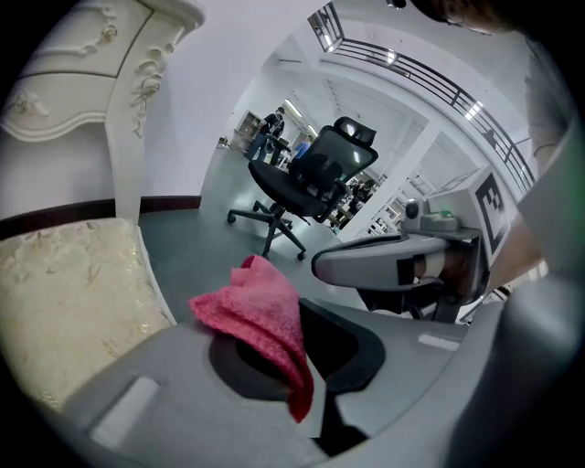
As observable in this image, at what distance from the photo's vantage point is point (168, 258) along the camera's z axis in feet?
1.684

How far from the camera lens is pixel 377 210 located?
6.214 feet

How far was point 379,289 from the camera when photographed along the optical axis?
8.6 centimetres

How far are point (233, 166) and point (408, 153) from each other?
2812 millimetres

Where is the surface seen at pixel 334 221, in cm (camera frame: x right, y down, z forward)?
(93.2, -20.0, 291.4)

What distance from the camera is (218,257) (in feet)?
2.274

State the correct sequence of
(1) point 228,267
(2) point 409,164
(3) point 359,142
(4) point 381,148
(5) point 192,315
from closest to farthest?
1. (5) point 192,315
2. (1) point 228,267
3. (3) point 359,142
4. (2) point 409,164
5. (4) point 381,148

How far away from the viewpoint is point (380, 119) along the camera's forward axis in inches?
95.75

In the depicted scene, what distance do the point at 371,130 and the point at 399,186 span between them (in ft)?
4.221

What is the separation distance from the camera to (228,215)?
94.1cm

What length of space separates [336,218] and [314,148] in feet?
7.193

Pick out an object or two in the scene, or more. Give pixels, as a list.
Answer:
- cloth (260, 310)

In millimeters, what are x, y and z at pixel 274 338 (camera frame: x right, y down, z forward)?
(-10, 68, 73)

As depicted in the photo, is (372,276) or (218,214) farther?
(218,214)

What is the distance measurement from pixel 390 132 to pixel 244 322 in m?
4.388

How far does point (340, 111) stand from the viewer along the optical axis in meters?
3.289

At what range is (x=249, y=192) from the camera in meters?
1.603

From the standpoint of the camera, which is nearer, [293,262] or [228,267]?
[228,267]
